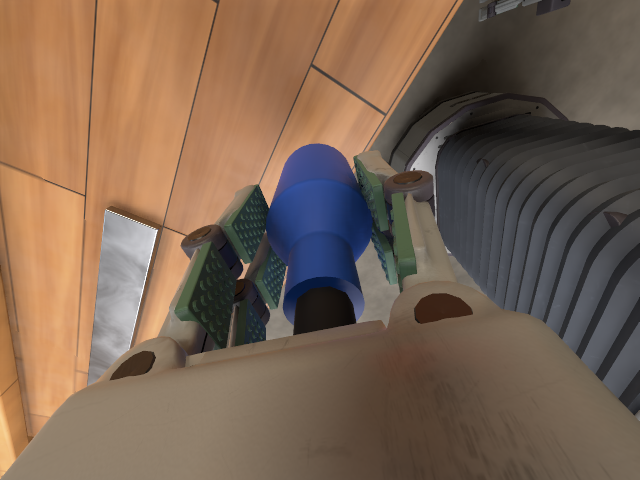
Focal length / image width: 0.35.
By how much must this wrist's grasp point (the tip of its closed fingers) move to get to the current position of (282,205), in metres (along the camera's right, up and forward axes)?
(-0.016, 0.008, -0.016)

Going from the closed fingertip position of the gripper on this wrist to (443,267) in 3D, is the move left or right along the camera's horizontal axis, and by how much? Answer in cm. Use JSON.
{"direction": "right", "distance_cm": 2.8}

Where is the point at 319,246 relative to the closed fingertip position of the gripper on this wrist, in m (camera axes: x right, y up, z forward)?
(0.001, -0.010, -0.038)

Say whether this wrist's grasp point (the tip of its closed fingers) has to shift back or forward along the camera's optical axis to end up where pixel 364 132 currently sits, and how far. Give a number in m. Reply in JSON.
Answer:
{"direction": "forward", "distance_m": 0.110}

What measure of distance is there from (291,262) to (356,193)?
4.8 centimetres

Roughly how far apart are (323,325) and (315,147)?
135 millimetres

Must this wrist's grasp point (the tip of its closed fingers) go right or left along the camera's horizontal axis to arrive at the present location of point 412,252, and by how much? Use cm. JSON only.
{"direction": "right", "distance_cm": 2.1}

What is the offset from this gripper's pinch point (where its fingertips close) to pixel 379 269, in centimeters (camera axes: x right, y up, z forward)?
(33.9, -17.5, 126.1)

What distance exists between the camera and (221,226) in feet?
0.333

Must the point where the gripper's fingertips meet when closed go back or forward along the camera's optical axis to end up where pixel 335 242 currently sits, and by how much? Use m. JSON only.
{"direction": "back", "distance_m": 0.034}

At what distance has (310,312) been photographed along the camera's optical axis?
0.071 m

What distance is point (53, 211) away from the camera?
0.275 meters

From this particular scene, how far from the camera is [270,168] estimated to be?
0.256 meters

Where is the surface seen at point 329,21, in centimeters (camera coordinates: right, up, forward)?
(0.8, 17.4, 19.5)

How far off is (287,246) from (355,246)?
0.030 metres

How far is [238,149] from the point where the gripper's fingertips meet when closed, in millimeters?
163

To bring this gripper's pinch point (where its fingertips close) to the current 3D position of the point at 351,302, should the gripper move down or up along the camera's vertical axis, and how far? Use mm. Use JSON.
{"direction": "down", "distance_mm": 29}

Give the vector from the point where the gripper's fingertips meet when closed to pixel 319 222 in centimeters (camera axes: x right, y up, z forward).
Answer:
(0.1, -0.1, -2.7)

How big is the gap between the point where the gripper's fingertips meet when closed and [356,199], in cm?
2.6

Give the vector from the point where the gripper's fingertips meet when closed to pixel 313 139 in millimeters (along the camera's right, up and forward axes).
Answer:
(-5, 91, 113)
